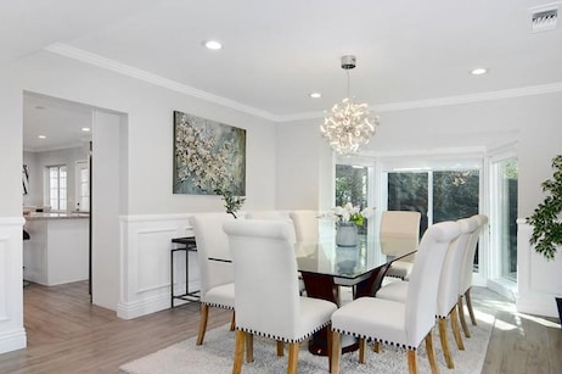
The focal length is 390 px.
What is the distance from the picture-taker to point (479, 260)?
17.0ft

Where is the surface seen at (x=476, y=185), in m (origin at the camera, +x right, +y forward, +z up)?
(2.69, 5.26, 0.01)

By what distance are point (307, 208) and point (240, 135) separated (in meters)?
1.40

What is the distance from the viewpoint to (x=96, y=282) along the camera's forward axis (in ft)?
14.1

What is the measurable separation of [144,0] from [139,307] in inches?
115

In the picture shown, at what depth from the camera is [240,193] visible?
17.1 ft

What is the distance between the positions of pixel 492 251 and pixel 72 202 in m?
8.84

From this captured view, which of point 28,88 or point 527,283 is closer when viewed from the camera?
point 28,88

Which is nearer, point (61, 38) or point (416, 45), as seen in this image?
point (61, 38)

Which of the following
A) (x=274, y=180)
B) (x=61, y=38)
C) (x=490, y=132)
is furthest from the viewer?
(x=274, y=180)

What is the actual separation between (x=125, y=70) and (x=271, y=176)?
260 centimetres

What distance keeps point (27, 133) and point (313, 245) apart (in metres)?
6.56

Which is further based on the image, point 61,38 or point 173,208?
point 173,208

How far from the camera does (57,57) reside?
337 centimetres

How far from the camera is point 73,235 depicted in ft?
18.1

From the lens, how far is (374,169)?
588cm

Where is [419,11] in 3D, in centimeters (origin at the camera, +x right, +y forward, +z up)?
(91, 257, 115)

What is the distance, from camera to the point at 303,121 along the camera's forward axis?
18.7 ft

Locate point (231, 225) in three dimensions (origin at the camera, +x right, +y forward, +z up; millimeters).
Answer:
(-282, 2244, -227)

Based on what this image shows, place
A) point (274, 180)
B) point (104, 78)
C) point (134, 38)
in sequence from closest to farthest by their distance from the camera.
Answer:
point (134, 38) < point (104, 78) < point (274, 180)

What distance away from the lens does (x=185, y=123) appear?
4.46m

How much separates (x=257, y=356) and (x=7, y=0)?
2.68 metres

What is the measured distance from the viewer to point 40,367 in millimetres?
2708
